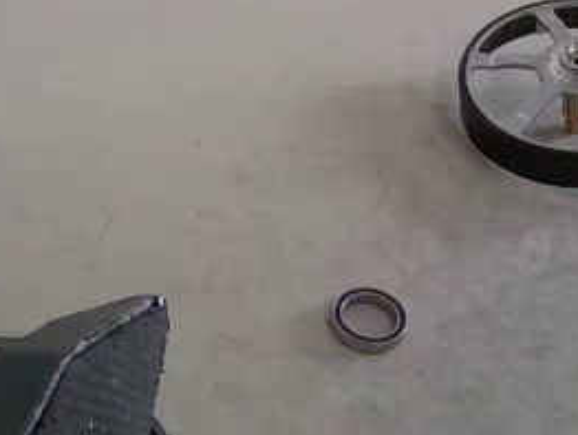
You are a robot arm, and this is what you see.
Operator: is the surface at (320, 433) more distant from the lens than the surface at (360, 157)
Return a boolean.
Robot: False
